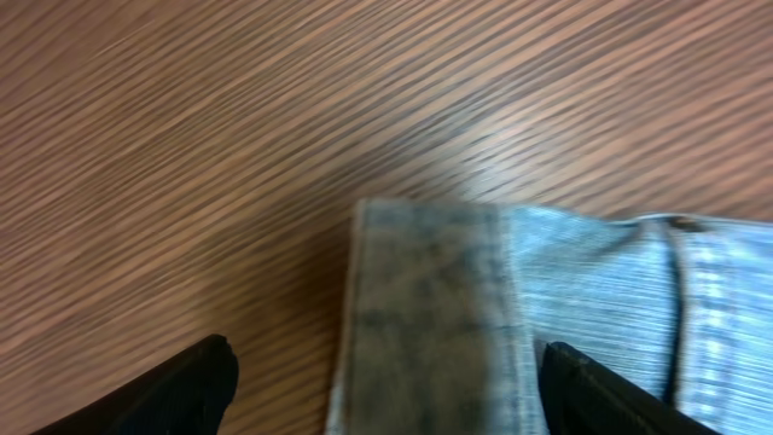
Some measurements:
### How much farther forward along the tool axis is the denim at column 484, row 282 than the fingertips?
Approximately 3.2 centimeters.

### Tell me whether the denim at column 484, row 282 is left or right of the end effector.
right

